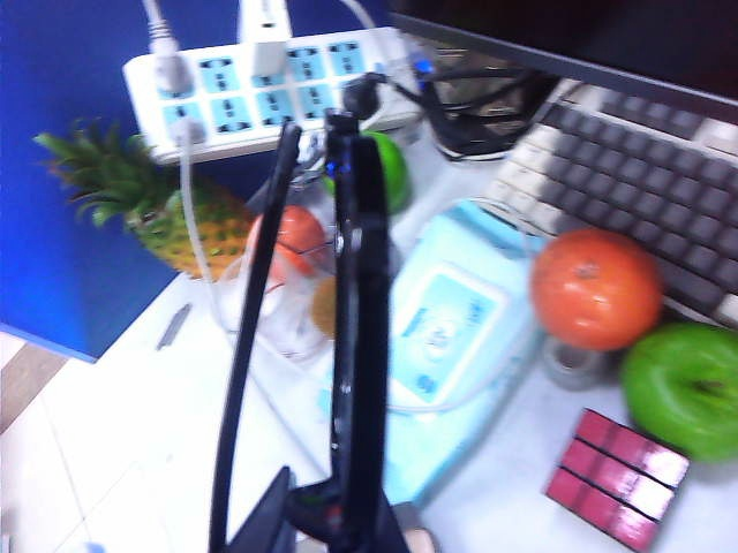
Prompt: Estimate how far from the lens pixel <403, 414> is. [m] Answer in a sentence.
Response: It's 0.380 m away.

Prompt: Give the depth of pixel <548, 305> relative to the camera. [m] Tell me briefly.
Response: Maybe 0.324 m.

Prompt: Find the depth of pixel <618, 251>. [m] Answer in a sentence.
Response: I'd say 0.306 m.

Prompt: Report the depth value at pixel <307, 51>. [m] Answer in a sentence.
Response: I'd say 0.519 m.

Prompt: Tell me how far it is between pixel <548, 305> and pixel <307, 51>. [m] Tell me briefly.
Response: roughly 0.354 m

Prompt: how far apart pixel <618, 251> and pixel <403, 414>
[m] Tell me briefly.
Response: Best guess: 0.183 m.

